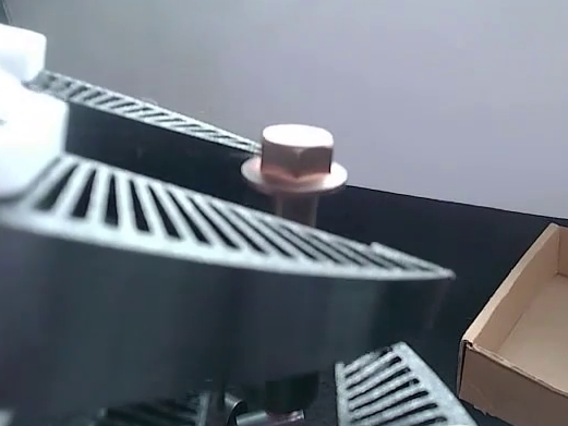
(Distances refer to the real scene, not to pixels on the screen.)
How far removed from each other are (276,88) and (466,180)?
226 millimetres

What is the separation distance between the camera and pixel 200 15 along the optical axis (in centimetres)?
56.1

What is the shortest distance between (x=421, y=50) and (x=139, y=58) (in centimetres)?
36.0

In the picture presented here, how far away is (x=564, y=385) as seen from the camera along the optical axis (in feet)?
0.906

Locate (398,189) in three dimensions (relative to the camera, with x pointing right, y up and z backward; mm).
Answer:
(123, 26, -530)

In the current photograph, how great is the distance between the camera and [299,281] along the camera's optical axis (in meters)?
0.066

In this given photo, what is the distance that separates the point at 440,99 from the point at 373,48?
82 millimetres

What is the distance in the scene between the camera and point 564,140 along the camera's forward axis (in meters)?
0.427

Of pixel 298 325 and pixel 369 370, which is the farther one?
pixel 369 370

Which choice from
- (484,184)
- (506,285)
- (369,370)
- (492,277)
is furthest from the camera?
(484,184)

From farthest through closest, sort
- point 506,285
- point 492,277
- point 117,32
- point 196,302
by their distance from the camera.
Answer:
point 117,32, point 492,277, point 506,285, point 196,302

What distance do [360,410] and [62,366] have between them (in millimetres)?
53

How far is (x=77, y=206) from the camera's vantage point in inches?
2.36

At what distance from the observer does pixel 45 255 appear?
0.053 metres

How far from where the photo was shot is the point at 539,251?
32.0 centimetres

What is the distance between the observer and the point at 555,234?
1.125ft

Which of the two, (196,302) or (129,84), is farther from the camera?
(129,84)

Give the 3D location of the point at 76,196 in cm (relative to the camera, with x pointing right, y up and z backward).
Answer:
(-2.5, 0.2, -6.2)

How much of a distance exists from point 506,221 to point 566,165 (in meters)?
0.070

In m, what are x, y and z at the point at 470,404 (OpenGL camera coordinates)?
(0.104, -0.107, -0.273)

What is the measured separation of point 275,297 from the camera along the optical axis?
0.214 feet

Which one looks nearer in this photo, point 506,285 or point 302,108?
point 506,285

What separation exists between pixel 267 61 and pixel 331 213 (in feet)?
0.596
